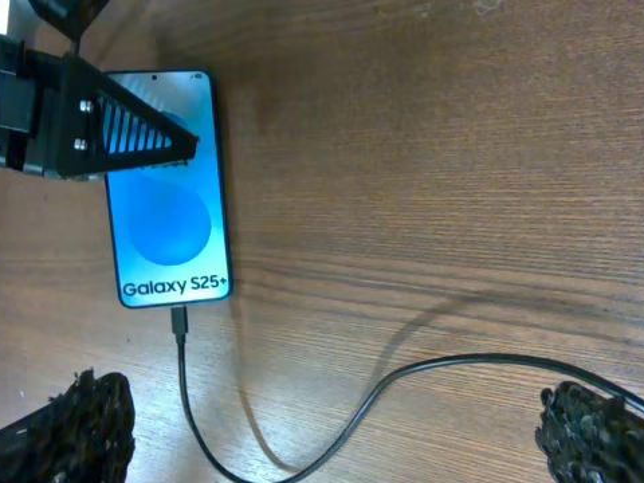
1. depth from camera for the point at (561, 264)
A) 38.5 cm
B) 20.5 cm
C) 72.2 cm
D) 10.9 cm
B
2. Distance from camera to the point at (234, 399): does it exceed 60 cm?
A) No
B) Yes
A
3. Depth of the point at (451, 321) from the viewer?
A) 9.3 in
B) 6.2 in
A
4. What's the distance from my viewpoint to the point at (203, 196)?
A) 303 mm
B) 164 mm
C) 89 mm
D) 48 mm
A
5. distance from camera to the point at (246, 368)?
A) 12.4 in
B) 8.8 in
A
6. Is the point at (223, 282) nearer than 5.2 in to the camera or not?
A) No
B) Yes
A
